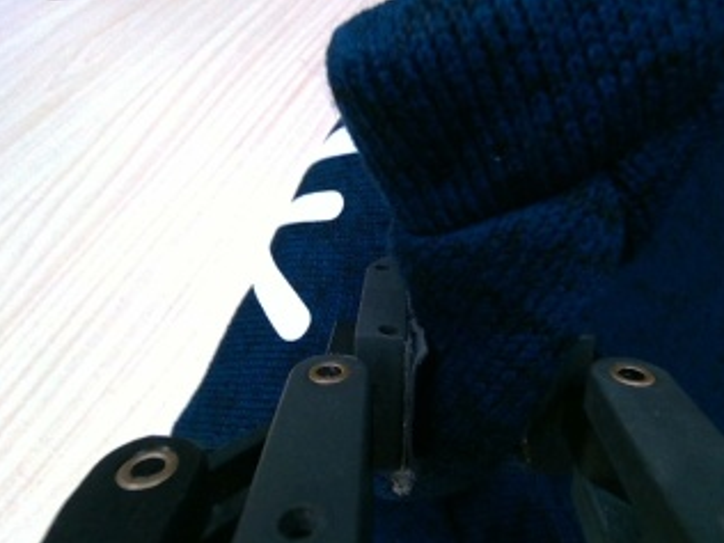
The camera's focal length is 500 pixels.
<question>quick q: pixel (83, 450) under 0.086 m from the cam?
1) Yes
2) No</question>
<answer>2) No</answer>
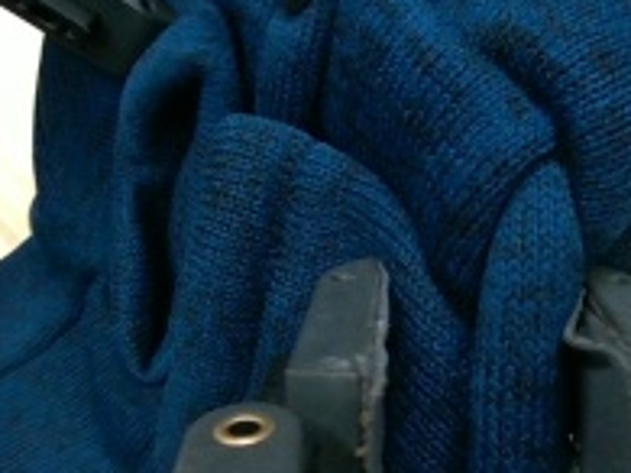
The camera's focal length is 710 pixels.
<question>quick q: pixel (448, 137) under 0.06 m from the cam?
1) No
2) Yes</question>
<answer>1) No</answer>
